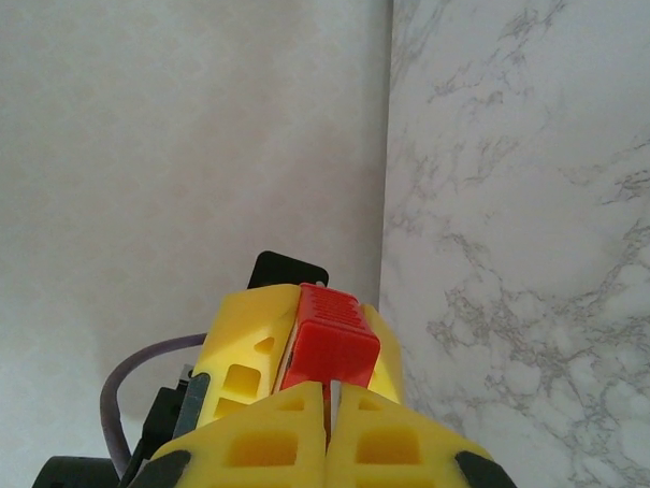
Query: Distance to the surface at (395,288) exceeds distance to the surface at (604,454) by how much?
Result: 12.8 in.
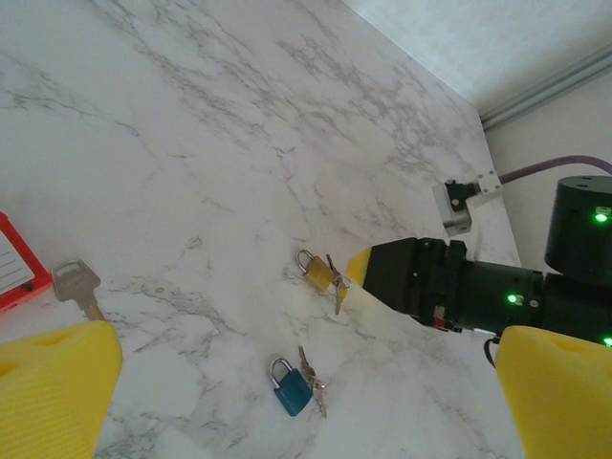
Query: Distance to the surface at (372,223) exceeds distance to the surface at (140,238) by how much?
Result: 7.0 in.
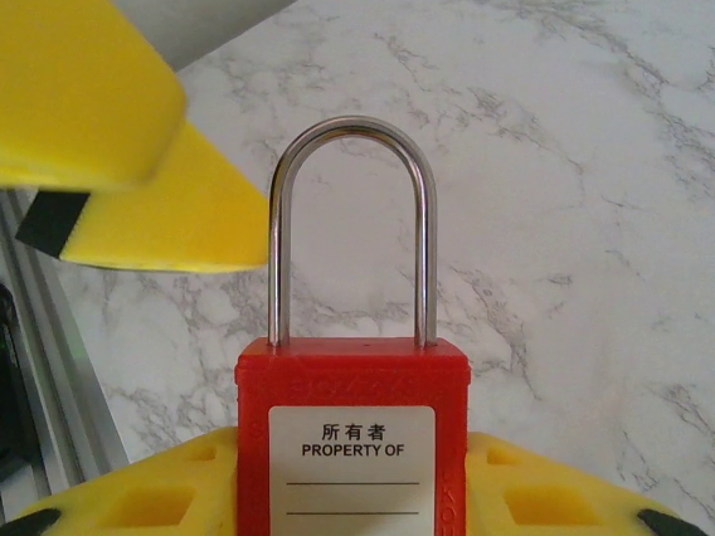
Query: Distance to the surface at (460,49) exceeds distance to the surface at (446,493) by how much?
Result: 14.9 in.
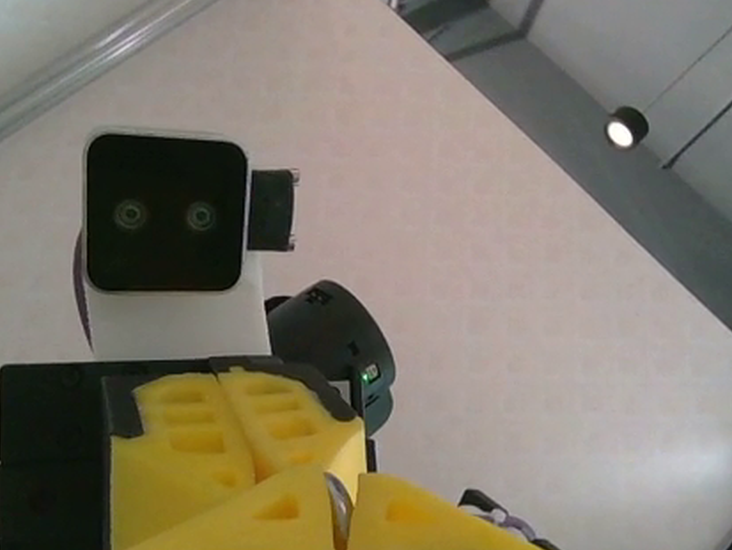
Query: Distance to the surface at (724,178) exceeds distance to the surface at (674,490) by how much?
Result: 96.5 in.
